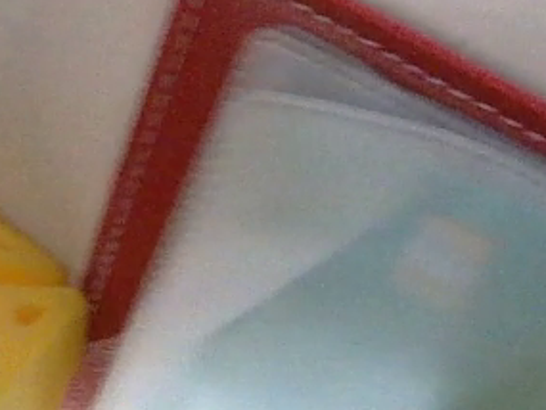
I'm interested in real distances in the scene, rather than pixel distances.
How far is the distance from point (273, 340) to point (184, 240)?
19 mm

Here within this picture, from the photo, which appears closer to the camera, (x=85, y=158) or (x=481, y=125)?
(x=481, y=125)

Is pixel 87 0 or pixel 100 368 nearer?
pixel 87 0

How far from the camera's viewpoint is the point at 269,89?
9.9 centimetres

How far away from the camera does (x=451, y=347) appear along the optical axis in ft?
0.327

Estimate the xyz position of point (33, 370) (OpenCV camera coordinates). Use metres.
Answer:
(-0.033, 0.023, 0.100)

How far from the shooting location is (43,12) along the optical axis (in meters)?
0.107

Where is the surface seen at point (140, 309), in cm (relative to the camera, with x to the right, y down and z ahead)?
(-2.1, 1.6, 11.6)

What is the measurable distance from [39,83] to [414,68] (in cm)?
5.6

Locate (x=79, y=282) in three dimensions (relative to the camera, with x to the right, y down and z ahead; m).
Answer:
(-0.033, 0.013, 0.124)

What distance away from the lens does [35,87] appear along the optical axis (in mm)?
112

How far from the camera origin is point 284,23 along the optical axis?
9.5 centimetres

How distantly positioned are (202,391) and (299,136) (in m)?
0.041

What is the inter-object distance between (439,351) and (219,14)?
52 millimetres

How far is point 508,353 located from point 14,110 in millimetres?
80

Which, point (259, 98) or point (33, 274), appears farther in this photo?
point (33, 274)

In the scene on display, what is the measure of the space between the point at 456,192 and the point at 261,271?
2.7 centimetres

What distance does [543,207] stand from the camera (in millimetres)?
93

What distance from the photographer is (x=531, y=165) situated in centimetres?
9.1

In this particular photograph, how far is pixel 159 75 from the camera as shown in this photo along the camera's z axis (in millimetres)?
104

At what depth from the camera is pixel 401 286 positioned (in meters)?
0.099
